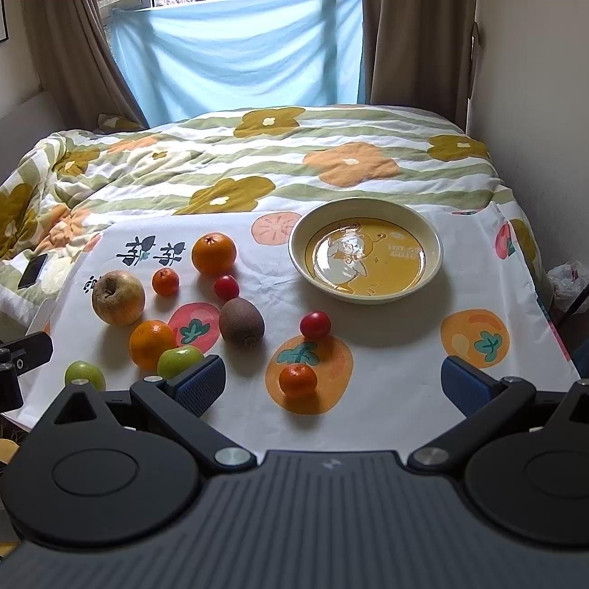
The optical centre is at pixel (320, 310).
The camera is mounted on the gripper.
pos of the kiwi relative to cam, x right, y down, z forward, in metres
Answer: [-0.095, 0.047, 0.352]
